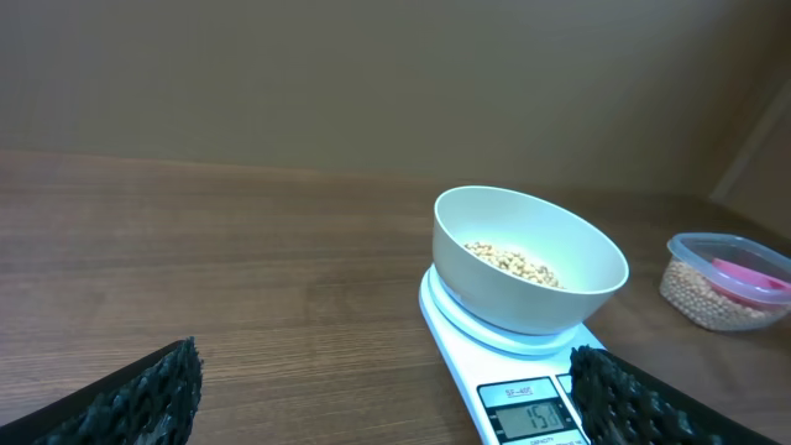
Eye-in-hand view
(1) Guess how far the white scale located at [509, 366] is from the lens. Measure in millimeters. Just the number.
Solution: 312
(2) hmm, the white scale... left of my hand or right?
Solution: right
(3) Looking through the gripper camera, what's the vertical distance between the gripper's aim line and the white scale (millimeters)?
Solution: 165 down
(4) Compute the depth of the white bowl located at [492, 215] in camera coordinates. Measure in millimeters. Just the number.
Solution: 419
(5) Please say if the white bowl is on the left or right of the tool.
Solution: right
